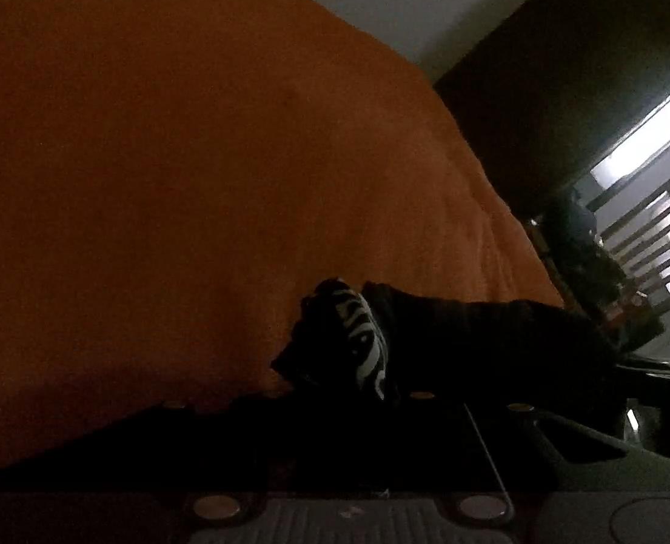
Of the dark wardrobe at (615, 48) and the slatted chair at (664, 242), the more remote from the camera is the slatted chair.
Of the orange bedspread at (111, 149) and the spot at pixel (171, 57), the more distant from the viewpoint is the spot at pixel (171, 57).
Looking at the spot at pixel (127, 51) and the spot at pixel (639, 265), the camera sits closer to the spot at pixel (127, 51).
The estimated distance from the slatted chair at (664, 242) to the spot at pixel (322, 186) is 1.428 m.
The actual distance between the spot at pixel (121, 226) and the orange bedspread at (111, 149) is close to 0.064 m.
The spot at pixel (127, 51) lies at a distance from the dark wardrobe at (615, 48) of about 1.273 m.
